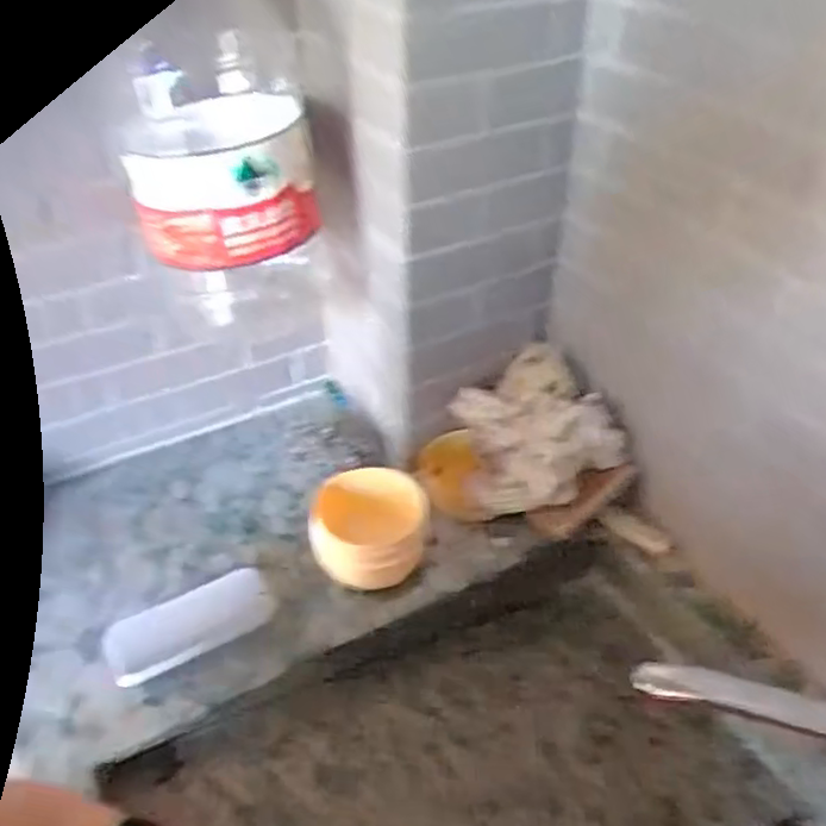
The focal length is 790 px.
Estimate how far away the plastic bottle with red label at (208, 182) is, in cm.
67.5
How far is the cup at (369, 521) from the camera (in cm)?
74.4
